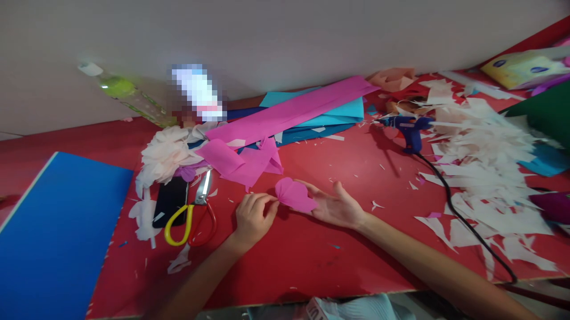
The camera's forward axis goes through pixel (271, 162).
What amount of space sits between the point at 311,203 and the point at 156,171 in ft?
1.136

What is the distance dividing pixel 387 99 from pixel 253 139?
43.1 cm

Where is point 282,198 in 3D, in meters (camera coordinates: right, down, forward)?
(0.021, 0.092, 0.268)

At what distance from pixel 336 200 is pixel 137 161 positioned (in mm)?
555

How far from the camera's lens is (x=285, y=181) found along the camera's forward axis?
273mm

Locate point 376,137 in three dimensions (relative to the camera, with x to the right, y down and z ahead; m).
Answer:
(0.276, -0.086, 0.369)

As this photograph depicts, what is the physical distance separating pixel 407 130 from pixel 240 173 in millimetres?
409

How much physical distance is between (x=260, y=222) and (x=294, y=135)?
288mm

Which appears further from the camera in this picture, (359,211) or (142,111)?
(142,111)

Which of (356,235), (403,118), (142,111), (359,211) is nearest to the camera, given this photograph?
(359,211)

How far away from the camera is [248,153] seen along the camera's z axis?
37.4 centimetres

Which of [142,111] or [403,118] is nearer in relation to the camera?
[403,118]

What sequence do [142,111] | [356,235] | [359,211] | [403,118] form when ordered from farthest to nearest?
1. [142,111]
2. [403,118]
3. [356,235]
4. [359,211]

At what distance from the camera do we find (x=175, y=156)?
0.362 m

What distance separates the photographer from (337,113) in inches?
14.85

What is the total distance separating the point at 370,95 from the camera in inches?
16.87

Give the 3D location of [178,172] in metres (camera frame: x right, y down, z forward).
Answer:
(-0.244, 0.038, 0.363)

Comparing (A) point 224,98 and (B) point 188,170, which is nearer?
(B) point 188,170

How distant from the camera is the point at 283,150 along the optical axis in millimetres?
372

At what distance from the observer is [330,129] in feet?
1.281

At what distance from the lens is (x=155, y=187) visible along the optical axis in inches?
14.35

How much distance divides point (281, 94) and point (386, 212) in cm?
49.2

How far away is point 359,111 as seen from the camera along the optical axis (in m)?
0.374
